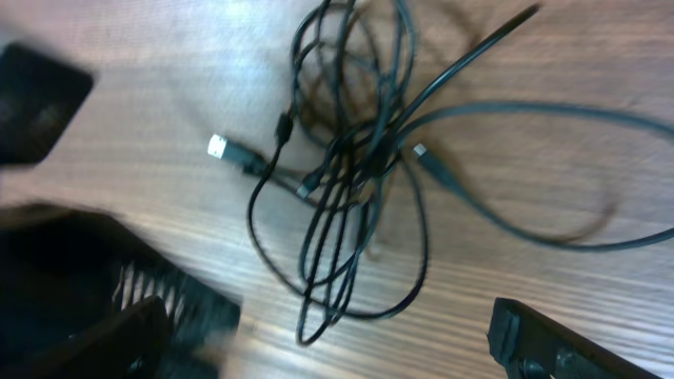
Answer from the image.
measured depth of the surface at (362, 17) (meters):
0.208
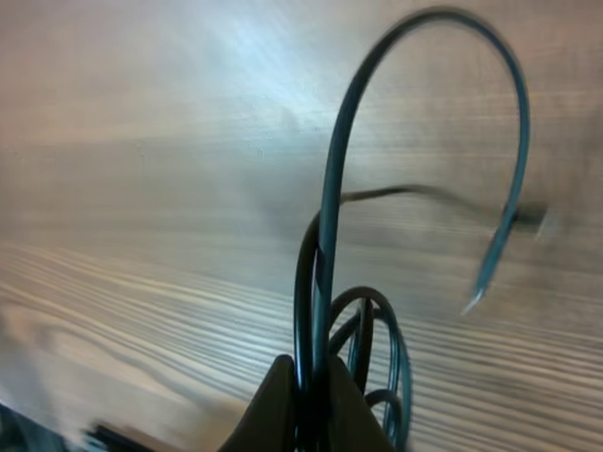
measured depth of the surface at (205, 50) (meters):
0.305
